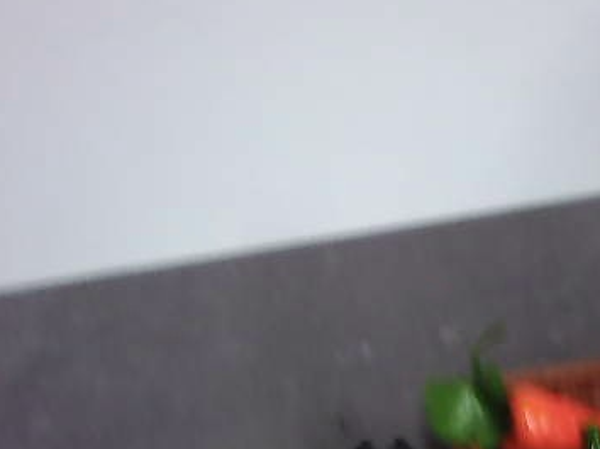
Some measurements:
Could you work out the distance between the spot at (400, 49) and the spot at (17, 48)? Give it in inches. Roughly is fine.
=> about 13 in
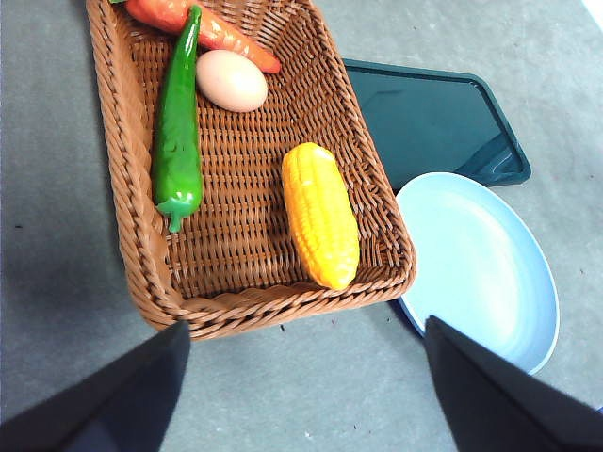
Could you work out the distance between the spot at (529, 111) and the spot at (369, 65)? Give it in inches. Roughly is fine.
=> about 11 in
